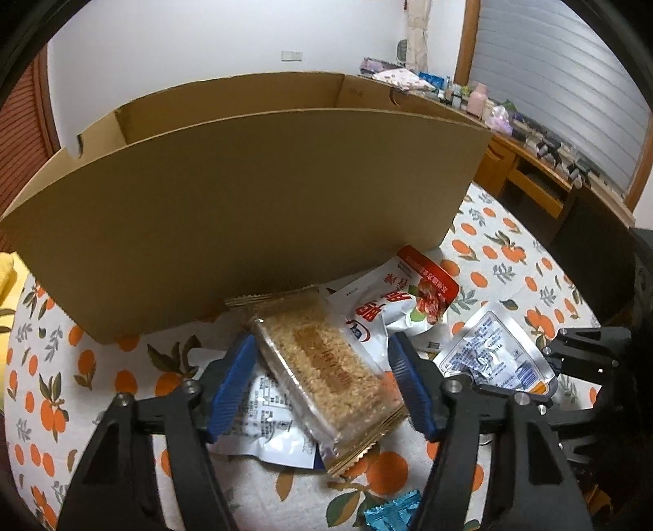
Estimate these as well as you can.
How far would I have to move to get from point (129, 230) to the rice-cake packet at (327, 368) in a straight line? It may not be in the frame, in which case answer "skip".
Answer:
11.2 centimeters.
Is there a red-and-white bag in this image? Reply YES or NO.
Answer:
YES.
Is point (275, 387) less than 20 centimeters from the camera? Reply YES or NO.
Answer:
YES.
